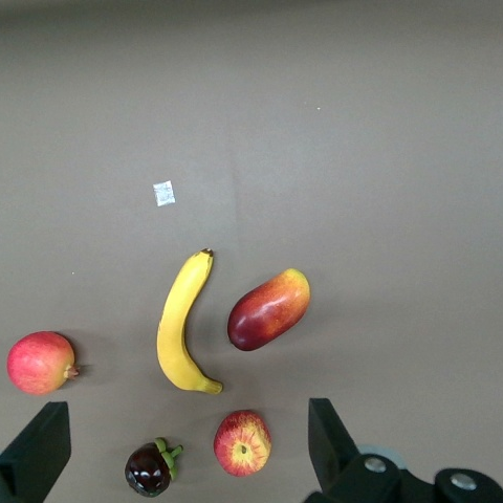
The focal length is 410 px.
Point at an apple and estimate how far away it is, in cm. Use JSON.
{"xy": [242, 443], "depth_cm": 48.7}
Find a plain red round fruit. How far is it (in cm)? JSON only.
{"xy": [39, 361], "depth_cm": 48.8}
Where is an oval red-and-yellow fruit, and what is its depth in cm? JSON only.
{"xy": [269, 309], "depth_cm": 48.4}
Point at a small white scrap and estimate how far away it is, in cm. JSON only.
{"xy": [165, 193], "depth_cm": 53.5}
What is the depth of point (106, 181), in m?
0.538
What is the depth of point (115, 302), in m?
0.548
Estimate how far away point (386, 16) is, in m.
0.512
